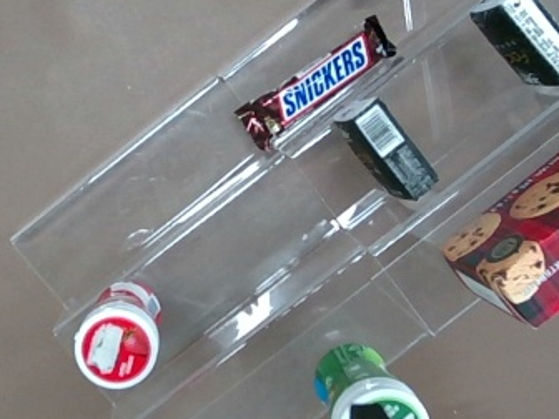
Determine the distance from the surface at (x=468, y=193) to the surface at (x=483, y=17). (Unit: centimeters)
It's about 16.0 centimeters.

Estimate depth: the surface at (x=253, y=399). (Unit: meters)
Looks like 0.519 meters.

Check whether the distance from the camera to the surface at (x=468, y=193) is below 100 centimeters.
Yes.

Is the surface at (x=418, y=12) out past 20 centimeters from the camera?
Yes.

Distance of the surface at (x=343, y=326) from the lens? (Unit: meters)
The surface at (x=343, y=326) sits about 0.491 meters away.

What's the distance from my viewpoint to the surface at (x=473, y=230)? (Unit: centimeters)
That's 45.7 centimeters.

